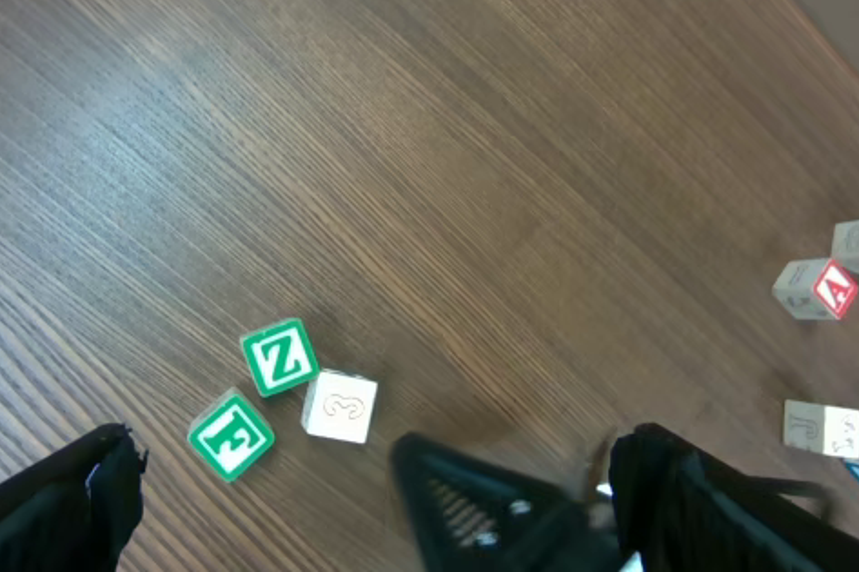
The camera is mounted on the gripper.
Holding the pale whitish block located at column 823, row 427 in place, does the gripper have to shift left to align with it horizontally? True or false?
false
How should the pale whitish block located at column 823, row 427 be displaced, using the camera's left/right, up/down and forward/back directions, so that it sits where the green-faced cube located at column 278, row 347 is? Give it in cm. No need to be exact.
32 to the left, 7 up and 8 back
